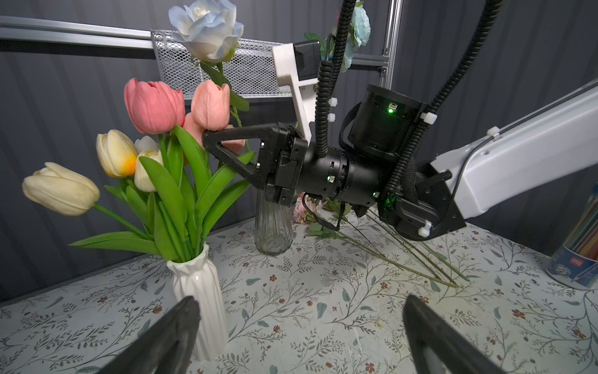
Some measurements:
(1) To keep the white vase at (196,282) in the shot while discarding one half, left or right, which half goes?
Solution: Right
(2) In the camera's view, would moving the gripper a little to the left bring it sideways nearer to the white vase?
Solution: Yes
